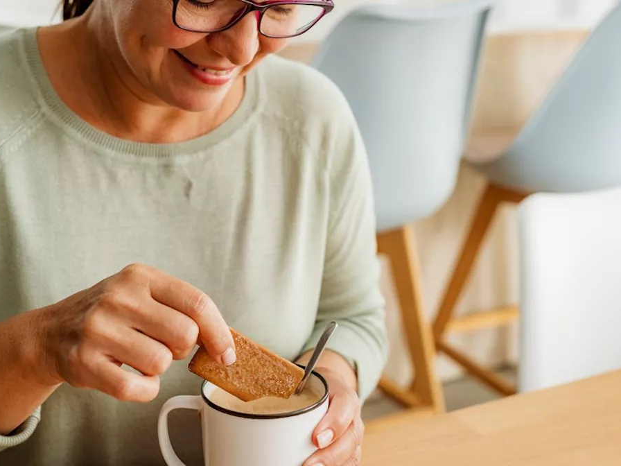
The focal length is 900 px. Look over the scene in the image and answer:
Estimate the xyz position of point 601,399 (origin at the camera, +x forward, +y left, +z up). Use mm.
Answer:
(944, -304, -174)

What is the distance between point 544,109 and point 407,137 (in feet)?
1.27

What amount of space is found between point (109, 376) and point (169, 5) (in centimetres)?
33

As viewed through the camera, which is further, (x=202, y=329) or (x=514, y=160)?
(x=514, y=160)

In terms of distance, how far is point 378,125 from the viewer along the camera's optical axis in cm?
175

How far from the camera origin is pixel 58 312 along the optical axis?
699 mm

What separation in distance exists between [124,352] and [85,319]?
0.13 feet

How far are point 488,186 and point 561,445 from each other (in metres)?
1.49

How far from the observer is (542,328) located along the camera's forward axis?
1.18m

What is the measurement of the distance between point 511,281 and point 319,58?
125 cm

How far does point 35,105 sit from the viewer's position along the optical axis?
909 mm

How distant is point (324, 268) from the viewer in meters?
1.05

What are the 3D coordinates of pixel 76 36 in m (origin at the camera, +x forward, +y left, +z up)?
(0.95, 0.25, 0.21)

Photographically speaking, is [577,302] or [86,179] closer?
[86,179]

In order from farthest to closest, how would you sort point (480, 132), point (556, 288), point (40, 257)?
point (480, 132) > point (556, 288) > point (40, 257)

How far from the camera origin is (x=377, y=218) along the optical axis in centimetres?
185

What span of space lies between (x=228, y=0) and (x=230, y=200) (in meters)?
0.26

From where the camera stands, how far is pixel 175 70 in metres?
0.83

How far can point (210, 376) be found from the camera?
0.68 metres

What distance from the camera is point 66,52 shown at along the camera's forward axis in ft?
3.07

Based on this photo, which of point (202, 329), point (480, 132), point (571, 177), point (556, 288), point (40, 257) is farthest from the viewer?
point (480, 132)

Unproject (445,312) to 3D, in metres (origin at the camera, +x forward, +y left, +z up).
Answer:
(2.41, -0.36, -0.21)

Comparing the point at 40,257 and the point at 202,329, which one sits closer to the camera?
the point at 202,329
